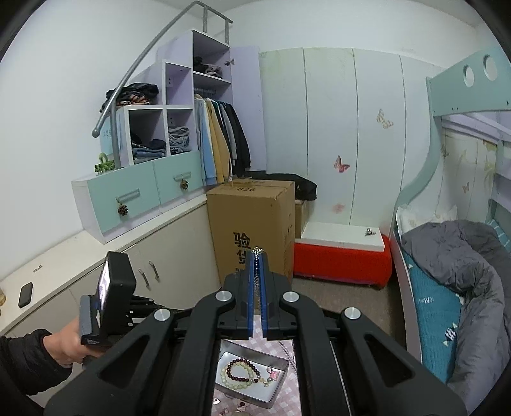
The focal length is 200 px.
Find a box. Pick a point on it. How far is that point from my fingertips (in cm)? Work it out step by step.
Where the fingertips would meet: pixel (256, 263), depth ≈ 12.9 cm
Box: pixel (302, 205), depth ≈ 133.8 cm
Ahead = object depth − fingertip depth = 133.8 − 12.9 = 120.9 cm
Right of the fingertips ≈ 32.6 cm
Down from the fingertips ≈ -5.6 cm
Straight-line distance = √(ahead² + right² + down²) = √(120.9² + 32.6² + (-5.6)²) = 125.3 cm
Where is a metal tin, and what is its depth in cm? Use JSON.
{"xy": [277, 363], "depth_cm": 28.1}
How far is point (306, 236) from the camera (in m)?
1.399
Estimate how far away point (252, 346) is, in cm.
35.5
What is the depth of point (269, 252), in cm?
107.0
